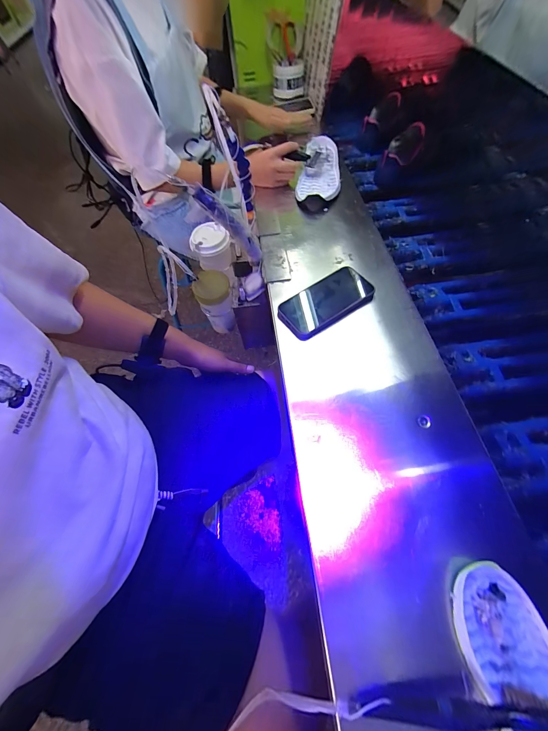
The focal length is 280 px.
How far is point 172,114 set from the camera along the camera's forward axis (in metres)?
0.685

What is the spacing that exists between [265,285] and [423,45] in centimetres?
182.6

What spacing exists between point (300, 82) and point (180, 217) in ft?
2.088

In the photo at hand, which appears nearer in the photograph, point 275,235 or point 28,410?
point 28,410

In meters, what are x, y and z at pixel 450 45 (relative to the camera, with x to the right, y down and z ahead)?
(0.750, -1.356, 1.188)

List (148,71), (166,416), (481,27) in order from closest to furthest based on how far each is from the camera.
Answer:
(166,416) → (148,71) → (481,27)

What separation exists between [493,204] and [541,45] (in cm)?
41.1

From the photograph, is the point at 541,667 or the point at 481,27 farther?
the point at 481,27

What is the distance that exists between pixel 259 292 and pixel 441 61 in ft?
4.209

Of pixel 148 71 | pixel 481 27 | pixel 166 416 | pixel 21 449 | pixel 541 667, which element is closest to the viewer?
pixel 21 449

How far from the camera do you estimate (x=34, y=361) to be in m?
0.242

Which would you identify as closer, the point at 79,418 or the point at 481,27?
the point at 79,418

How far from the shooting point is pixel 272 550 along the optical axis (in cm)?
93.6

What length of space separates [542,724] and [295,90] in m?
1.421

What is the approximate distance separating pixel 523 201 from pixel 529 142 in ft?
1.669

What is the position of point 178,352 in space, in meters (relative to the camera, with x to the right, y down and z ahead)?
(-0.172, -0.023, 0.504)

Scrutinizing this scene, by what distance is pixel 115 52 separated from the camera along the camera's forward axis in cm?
50.9

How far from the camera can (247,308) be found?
584 mm

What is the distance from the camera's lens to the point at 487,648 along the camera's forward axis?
0.868ft

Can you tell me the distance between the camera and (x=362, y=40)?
123.7 cm

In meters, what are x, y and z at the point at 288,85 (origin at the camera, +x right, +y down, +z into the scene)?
(0.049, -0.947, 0.947)

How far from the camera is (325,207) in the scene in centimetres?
62.8

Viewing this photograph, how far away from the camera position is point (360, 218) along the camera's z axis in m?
0.600
